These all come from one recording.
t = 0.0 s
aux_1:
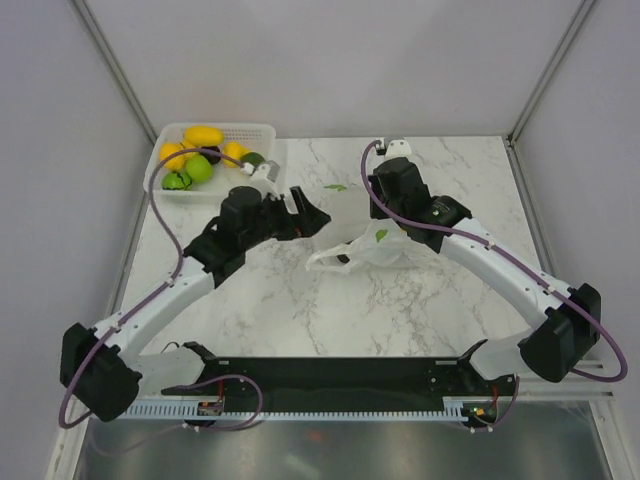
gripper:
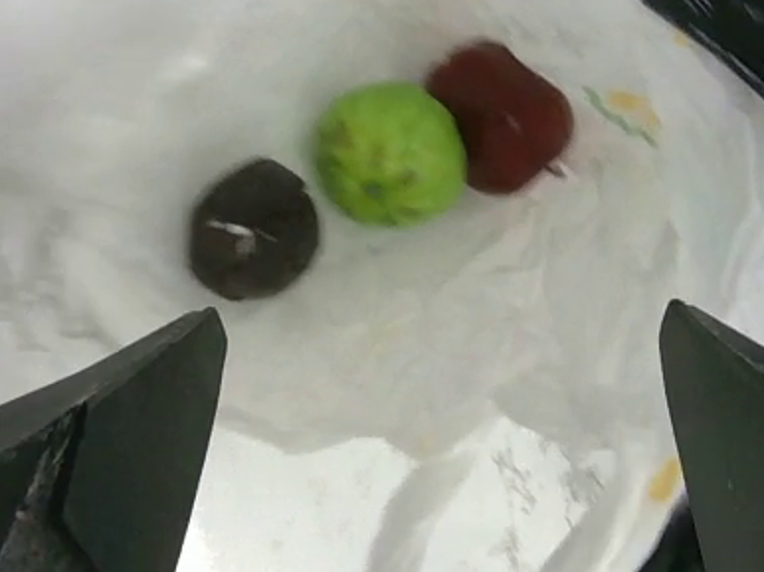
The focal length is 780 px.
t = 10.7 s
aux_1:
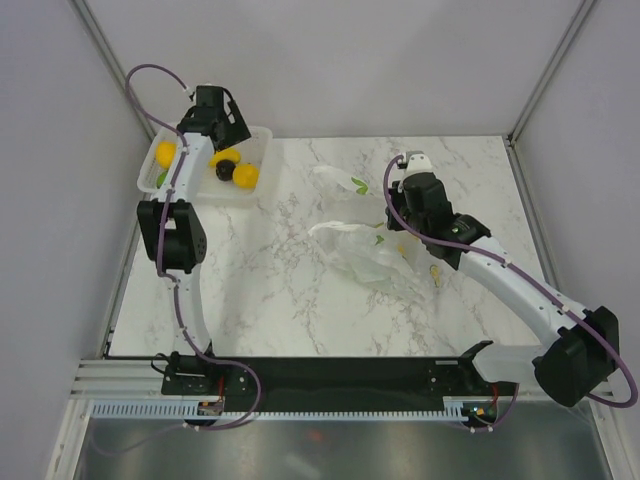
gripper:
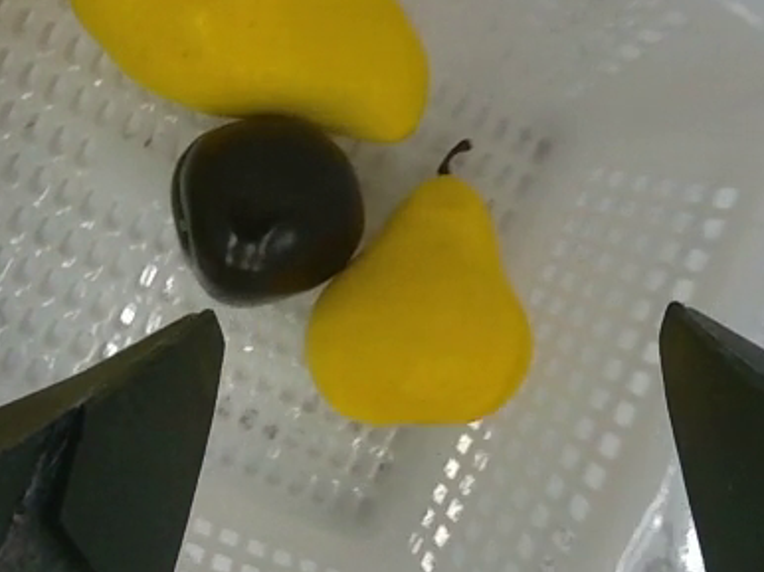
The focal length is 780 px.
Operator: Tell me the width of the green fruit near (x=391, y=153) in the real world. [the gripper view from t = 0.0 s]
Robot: Best guess: 7.1 cm.
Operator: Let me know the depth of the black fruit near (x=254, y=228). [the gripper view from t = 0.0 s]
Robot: Around 32.9 cm.
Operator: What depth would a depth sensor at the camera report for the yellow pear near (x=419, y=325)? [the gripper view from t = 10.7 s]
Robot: 24.4 cm from the camera.
